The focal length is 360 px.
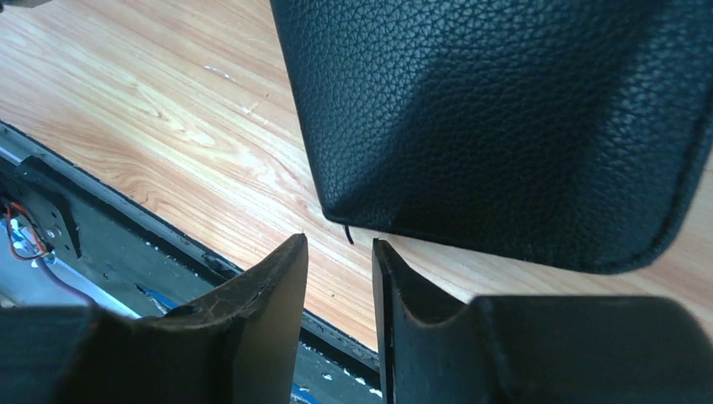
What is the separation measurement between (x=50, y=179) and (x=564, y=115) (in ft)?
1.16

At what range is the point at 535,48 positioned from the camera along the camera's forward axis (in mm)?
92

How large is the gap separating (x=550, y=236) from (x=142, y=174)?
0.714ft

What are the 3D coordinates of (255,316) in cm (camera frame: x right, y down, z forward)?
(-1.9, 2.3, 7.2)

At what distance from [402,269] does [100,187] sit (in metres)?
0.26

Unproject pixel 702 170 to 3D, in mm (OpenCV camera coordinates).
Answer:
(90, -8, 92)

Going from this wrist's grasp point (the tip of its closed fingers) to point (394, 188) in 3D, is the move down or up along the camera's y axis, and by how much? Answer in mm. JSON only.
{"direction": "up", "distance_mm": 22}

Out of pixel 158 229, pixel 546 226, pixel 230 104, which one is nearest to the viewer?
pixel 546 226

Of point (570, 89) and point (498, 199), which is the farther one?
point (498, 199)

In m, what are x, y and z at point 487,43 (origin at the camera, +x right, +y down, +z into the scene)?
(0.036, -0.042, 0.096)

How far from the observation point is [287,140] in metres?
0.15

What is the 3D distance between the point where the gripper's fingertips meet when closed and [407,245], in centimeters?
2.9

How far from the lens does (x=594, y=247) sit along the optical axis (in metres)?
0.11

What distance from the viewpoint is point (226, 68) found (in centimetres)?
14.6

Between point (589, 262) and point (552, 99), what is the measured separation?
0.05 m

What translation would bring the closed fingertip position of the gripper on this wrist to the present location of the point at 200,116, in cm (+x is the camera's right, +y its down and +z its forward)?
(-6.5, -5.7, 1.9)

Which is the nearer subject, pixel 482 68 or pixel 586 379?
pixel 586 379

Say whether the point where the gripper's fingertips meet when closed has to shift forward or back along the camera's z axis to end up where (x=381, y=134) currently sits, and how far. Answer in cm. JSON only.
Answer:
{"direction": "back", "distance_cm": 2.8}

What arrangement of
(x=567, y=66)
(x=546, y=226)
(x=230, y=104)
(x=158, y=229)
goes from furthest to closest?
(x=158, y=229), (x=230, y=104), (x=546, y=226), (x=567, y=66)

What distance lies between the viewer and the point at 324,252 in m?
0.18

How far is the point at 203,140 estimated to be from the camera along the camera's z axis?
17.6 cm

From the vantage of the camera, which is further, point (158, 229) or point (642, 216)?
point (158, 229)

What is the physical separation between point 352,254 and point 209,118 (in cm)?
9.1

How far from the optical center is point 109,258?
30.2cm

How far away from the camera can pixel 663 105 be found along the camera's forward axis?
0.285 feet

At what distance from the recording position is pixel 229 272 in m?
0.25

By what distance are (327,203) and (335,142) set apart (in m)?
0.03
